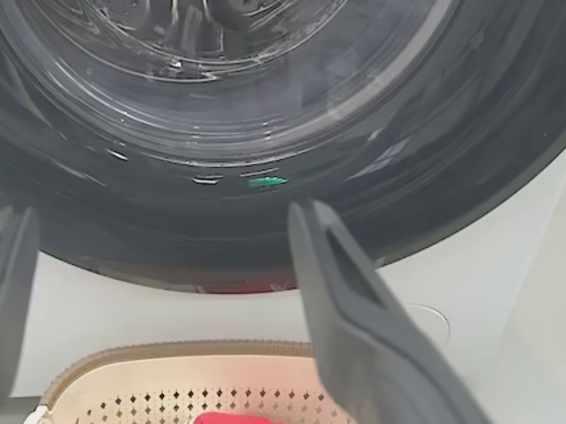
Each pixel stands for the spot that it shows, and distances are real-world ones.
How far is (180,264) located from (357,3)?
20.4 centimetres

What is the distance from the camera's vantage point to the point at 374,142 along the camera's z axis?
1.360 ft

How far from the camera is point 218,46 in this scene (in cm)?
42.6

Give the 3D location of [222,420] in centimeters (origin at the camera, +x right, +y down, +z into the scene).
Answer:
(-4.3, 14.4, 47.1)

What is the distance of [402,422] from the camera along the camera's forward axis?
0.07 m

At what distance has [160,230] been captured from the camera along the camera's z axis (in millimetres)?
414

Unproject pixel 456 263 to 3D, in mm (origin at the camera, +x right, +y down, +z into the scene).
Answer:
(132, 38, 547)

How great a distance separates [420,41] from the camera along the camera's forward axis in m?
0.40

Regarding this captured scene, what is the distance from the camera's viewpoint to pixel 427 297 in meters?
0.57

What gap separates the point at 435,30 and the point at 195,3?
0.15 m

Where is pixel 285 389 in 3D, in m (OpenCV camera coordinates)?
(0.000, 0.133, 0.520)

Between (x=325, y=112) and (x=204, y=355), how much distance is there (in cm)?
20.3

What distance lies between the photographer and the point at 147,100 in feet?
1.40

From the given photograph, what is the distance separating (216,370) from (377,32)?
0.894ft

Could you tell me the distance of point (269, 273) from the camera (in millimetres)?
429

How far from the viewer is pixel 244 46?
1.403 ft
